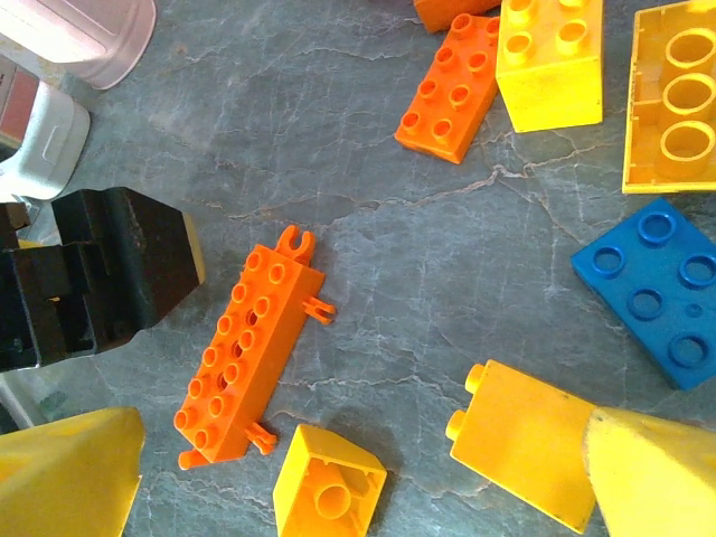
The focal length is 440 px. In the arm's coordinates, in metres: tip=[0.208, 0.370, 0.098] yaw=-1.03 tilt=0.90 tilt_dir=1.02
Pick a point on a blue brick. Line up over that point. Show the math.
Blue brick: pixel (650, 267)
Where the gripper would land: (448, 422)
Offset right in the image ≈ 0.062 m
Offset up in the image ≈ 0.043 m
Image right, in the arm's axes = (cos(yaw), sin(yaw)) = (cos(-1.03), sin(-1.03)) = (0.515, -0.857)
Image up, in the arm's axes = (-sin(yaw), cos(yaw)) = (0.857, 0.515)
Move = offset right × image right + offset up × image up = 0.062 × (0.515, -0.857) + 0.043 × (0.857, 0.515) = (0.069, -0.031) m
New position = tip + move = (0.208, 0.370) + (0.069, -0.031) = (0.277, 0.339) m
Length of the move = √(0.069² + (-0.031)²) = 0.076 m
Lined up to begin with (within 0.02 m)? 0.076 ≥ 0.02, so no
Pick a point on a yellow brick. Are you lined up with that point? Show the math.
Yellow brick: pixel (550, 39)
Where the gripper would land: (448, 422)
Offset right in the image ≈ 0.047 m
Offset up in the image ≈ 0.117 m
Image right, in the arm's axes = (cos(yaw), sin(yaw)) = (cos(-1.03), sin(-1.03)) = (0.515, -0.857)
Image up, in the arm's axes = (-sin(yaw), cos(yaw)) = (0.857, 0.515)
Move = offset right × image right + offset up × image up = 0.047 × (0.515, -0.857) + 0.117 × (0.857, 0.515) = (0.124, 0.020) m
New position = tip + move = (0.208, 0.370) + (0.124, 0.020) = (0.332, 0.390) m
Length of the move = √(0.124² + 0.020²) = 0.126 m
Lined up (within 0.02 m)? 0.126 ≥ 0.02, so no
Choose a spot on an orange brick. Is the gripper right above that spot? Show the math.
Orange brick: pixel (441, 122)
Where the gripper would land: (448, 422)
Offset right in the image ≈ 0.001 m
Offset up in the image ≈ 0.117 m
Image right, in the arm's axes = (cos(yaw), sin(yaw)) = (cos(-1.03), sin(-1.03)) = (0.515, -0.857)
Image up, in the arm's axes = (-sin(yaw), cos(yaw)) = (0.857, 0.515)
Move = offset right × image right + offset up × image up = 0.001 × (0.515, -0.857) + 0.117 × (0.857, 0.515) = (0.101, 0.059) m
New position = tip + move = (0.208, 0.370) + (0.101, 0.059) = (0.309, 0.429) m
Length of the move = √(0.101² + 0.059²) = 0.117 m
Lined up (within 0.02 m)? 0.117 ≥ 0.02, so no
